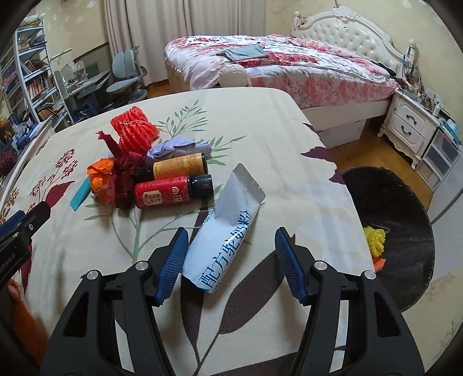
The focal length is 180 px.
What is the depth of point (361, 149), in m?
1.165
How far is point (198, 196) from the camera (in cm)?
14.7
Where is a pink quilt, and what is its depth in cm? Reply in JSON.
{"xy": [275, 61], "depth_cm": 55.3}
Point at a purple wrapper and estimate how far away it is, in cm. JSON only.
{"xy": [176, 147], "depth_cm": 17.6}
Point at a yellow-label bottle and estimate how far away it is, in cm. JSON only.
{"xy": [176, 166], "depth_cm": 15.5}
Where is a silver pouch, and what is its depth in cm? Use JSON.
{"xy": [229, 228], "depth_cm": 11.1}
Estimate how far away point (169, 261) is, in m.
0.079
